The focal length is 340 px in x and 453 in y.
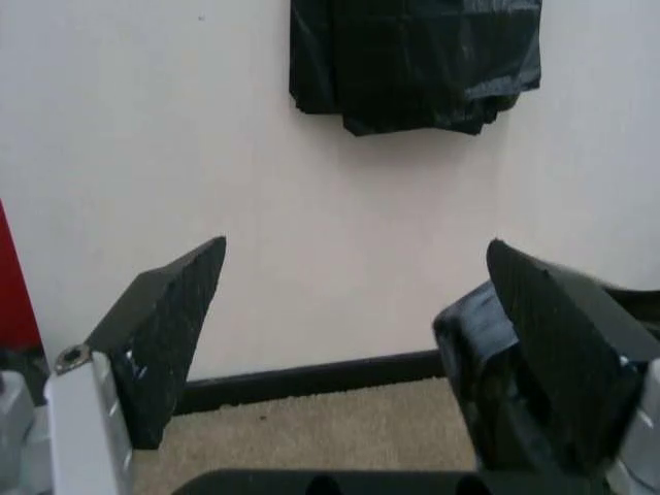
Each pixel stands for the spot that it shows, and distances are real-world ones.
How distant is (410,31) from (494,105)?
16.2 centimetres

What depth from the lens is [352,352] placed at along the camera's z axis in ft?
2.14

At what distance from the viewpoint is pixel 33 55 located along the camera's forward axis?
1.324 ft

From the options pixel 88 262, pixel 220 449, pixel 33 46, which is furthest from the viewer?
pixel 220 449

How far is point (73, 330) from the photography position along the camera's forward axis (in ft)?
1.72

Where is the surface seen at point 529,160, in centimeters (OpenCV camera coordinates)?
(35.3, -12.2, 59.3)

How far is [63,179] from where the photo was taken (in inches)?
17.86

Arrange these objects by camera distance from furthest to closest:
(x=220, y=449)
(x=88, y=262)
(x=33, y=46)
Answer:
1. (x=220, y=449)
2. (x=88, y=262)
3. (x=33, y=46)

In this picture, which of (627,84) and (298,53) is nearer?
(298,53)

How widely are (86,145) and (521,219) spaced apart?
716mm

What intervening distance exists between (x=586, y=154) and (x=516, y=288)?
0.66 meters

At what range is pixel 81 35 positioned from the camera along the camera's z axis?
406 mm

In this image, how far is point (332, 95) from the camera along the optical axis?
463mm

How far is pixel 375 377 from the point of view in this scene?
2.211 ft

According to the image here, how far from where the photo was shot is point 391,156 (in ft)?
1.77

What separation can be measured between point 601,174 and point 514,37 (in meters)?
0.33

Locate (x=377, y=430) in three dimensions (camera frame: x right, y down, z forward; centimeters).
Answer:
(8.7, 24.5, 61.3)

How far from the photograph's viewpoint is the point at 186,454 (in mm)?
552

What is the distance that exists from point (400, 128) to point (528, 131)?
0.844 ft

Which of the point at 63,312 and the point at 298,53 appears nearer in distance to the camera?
the point at 298,53

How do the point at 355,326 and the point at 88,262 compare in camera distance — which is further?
the point at 355,326

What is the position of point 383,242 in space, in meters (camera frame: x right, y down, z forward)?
(0.092, -0.012, 0.588)

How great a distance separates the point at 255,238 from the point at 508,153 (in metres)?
0.45
